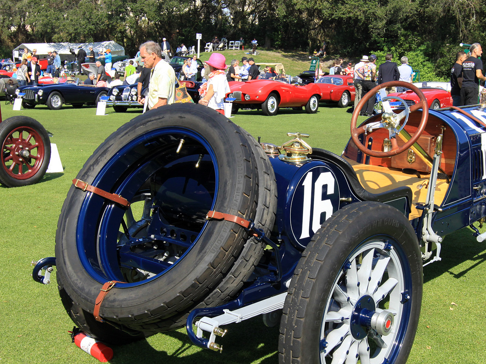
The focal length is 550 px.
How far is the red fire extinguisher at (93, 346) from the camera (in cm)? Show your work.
Edge pixels: (68, 331), (111, 358)
True size ≈ 28.3 cm
Apparent size = √((111 - 68)² + (358 - 331)²) = 51 px
Distance from the camera = focal length × true size / apparent size = 550 × 28.3 / 51 = 305.2 cm
